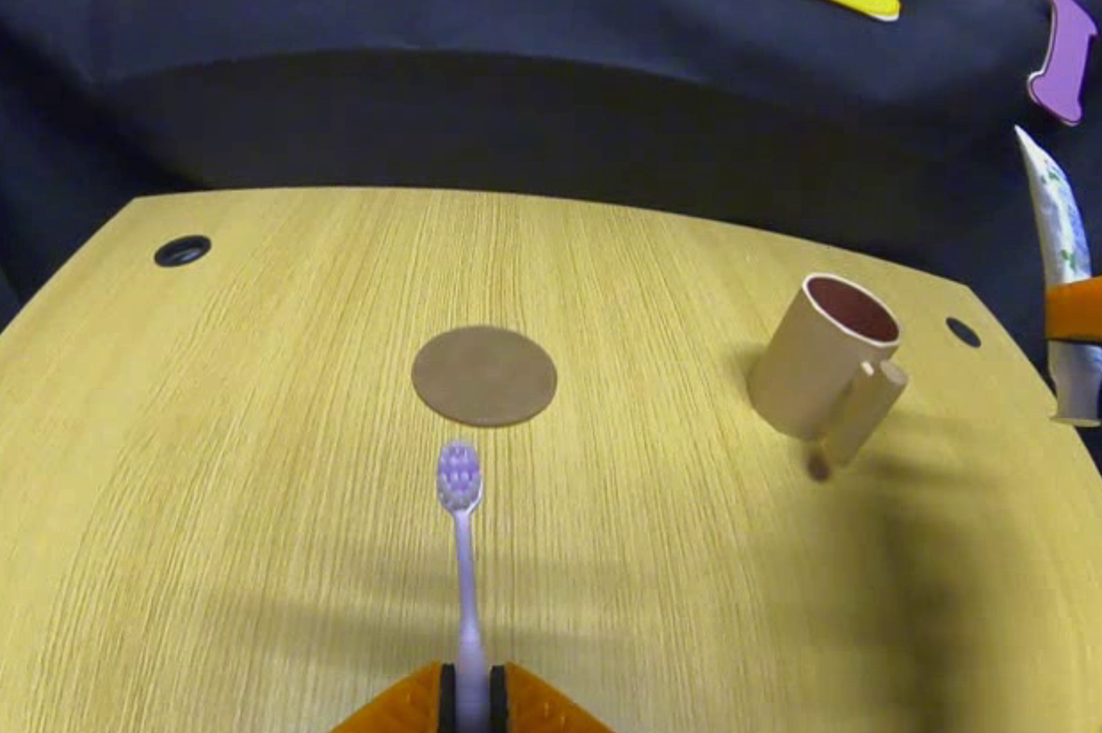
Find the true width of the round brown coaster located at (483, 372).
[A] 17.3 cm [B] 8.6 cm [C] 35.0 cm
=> B
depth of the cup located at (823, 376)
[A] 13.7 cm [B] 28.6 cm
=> B
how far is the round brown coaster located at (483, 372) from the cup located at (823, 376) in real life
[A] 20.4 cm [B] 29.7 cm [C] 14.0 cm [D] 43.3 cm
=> A
